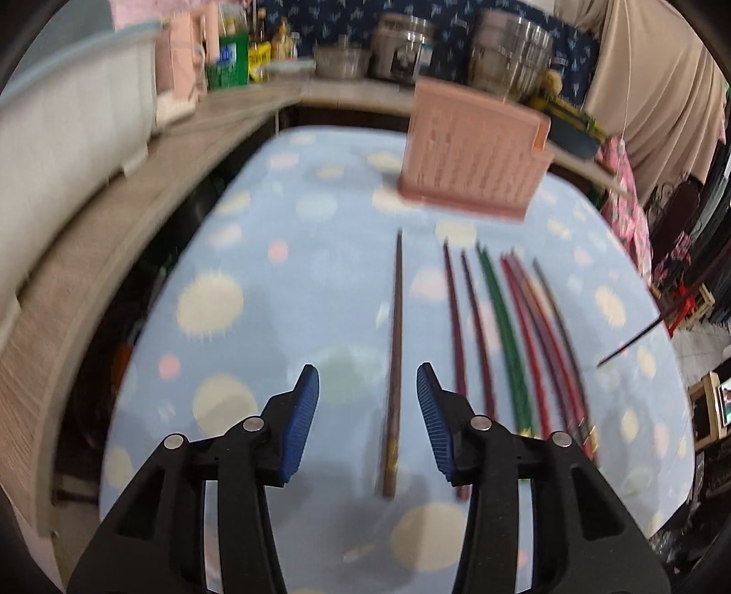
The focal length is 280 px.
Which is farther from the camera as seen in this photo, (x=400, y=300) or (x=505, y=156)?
(x=505, y=156)

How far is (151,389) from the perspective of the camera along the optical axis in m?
0.158

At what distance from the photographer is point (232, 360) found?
0.186 metres

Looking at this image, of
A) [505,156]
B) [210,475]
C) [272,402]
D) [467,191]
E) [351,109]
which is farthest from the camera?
[351,109]

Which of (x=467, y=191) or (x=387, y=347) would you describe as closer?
(x=387, y=347)

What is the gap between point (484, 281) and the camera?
26.1cm

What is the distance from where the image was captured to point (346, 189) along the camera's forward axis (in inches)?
13.09

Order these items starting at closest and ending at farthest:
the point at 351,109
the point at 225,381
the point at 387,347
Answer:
the point at 225,381 → the point at 387,347 → the point at 351,109

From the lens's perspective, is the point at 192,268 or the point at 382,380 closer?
the point at 382,380

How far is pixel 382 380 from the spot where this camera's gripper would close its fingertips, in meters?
0.067

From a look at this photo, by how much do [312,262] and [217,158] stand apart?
18.7 centimetres

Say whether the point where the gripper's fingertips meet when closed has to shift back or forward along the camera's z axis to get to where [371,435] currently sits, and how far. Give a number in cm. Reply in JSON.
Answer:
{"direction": "forward", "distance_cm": 3.6}

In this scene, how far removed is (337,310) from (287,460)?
0.161 m

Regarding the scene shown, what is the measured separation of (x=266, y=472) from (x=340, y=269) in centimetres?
20.2

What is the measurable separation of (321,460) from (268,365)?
0.076 metres

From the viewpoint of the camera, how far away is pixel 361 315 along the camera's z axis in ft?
0.730

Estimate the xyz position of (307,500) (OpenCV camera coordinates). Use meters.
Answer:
(-0.036, 0.124, 0.136)

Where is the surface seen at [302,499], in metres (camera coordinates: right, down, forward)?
(-0.039, 0.124, 0.136)

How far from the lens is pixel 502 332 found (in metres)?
0.223

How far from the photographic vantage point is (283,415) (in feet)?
0.263

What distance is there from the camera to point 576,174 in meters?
0.664

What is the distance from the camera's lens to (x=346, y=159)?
1.268 ft

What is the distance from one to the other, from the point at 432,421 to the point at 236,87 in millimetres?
784

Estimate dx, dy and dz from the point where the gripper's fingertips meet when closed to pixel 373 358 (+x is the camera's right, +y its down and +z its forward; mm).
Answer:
(5, 11, 71)

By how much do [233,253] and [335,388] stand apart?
16.2 centimetres

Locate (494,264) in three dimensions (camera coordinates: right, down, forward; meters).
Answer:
(0.136, -0.034, 0.278)

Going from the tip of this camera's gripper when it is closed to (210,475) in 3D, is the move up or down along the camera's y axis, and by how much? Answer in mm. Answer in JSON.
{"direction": "down", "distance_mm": 18}
